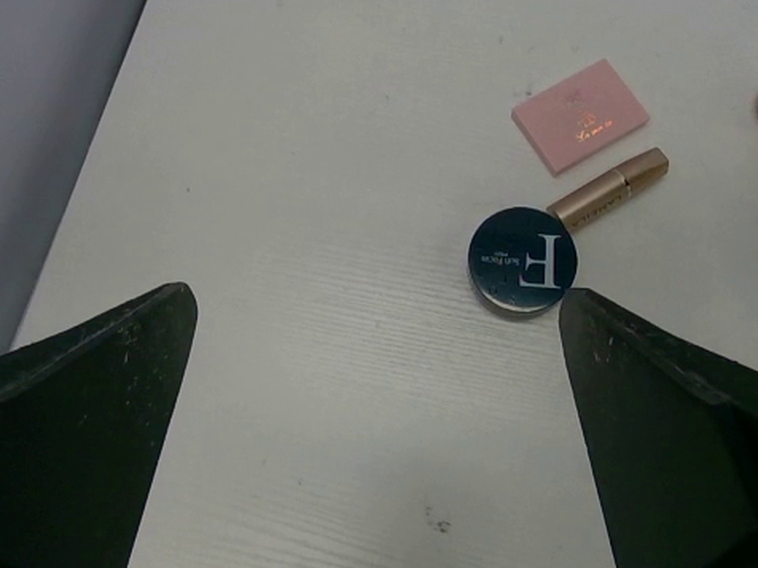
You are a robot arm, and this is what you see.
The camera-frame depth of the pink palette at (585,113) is 40 cm.
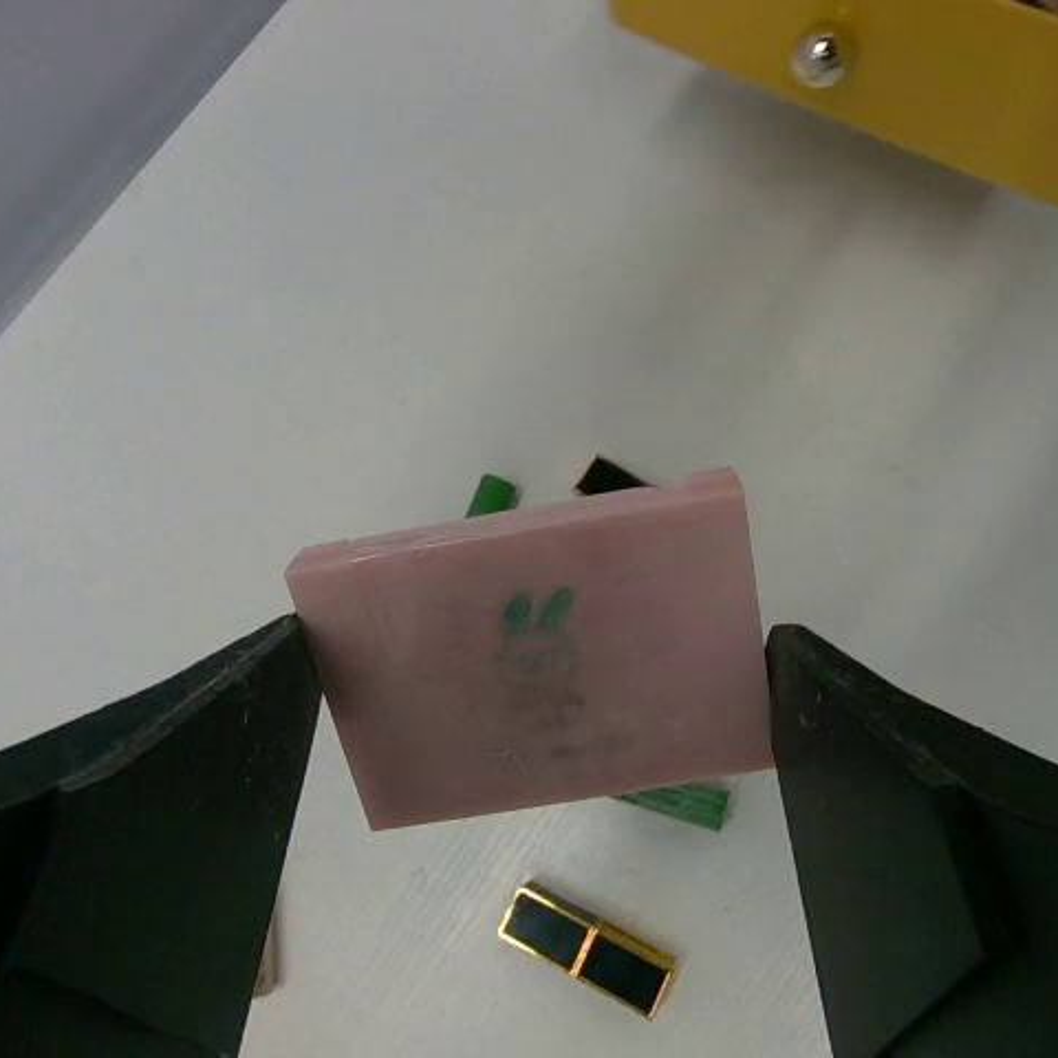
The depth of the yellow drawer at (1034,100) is 30 cm.
